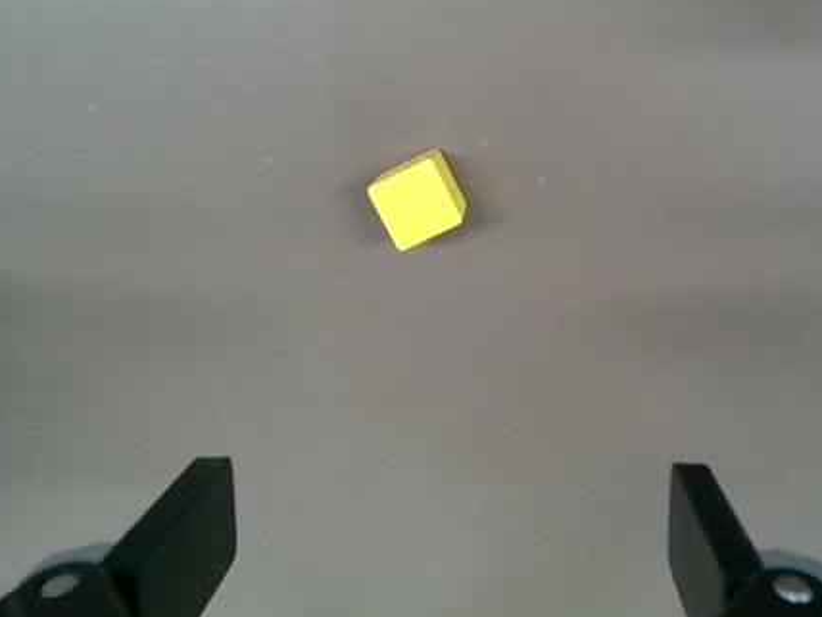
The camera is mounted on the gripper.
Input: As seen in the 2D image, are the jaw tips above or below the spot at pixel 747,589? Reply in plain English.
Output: In the 2D image, the jaw tips are above the spot at pixel 747,589.
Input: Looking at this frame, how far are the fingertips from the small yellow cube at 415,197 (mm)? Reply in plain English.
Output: Distance from the fingertips to the small yellow cube at 415,197: 341 mm.
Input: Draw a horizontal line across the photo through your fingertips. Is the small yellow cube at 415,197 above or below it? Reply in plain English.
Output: In the photo, the small yellow cube at 415,197 is above the fingertips.
